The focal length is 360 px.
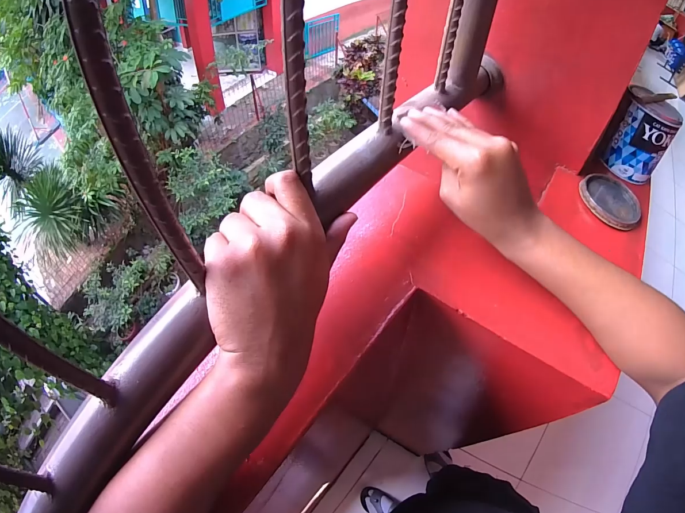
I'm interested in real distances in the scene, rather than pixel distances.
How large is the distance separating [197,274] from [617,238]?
1.488ft

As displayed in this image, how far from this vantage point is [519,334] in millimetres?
288

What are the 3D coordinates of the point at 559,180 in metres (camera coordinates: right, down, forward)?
(0.291, -0.105, 0.409)

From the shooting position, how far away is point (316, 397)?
271mm

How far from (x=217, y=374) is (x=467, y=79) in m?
0.380

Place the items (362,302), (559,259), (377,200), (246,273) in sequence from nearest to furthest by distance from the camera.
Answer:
(246,273), (559,259), (362,302), (377,200)

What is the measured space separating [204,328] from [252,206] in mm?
87

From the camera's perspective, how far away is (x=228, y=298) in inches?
7.79

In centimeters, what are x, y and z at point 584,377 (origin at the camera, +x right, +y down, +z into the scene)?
(21.7, 11.7, 25.7)

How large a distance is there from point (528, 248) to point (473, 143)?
0.101m

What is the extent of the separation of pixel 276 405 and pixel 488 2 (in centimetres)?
40.0

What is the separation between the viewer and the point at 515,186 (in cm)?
25.9

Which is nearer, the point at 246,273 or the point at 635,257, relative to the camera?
the point at 246,273

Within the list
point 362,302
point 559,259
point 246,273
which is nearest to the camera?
point 246,273

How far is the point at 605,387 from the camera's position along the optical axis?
0.246 metres

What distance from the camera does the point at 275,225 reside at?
0.215 m

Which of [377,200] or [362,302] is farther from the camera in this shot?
[377,200]

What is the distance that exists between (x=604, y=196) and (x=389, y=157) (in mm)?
323

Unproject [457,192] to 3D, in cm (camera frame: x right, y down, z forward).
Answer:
(9.5, -5.4, 28.3)

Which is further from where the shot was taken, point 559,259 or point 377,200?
point 377,200

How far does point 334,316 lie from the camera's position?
30.8 cm

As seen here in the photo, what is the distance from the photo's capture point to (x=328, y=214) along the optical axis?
0.266 metres

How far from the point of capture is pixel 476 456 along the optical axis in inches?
49.15
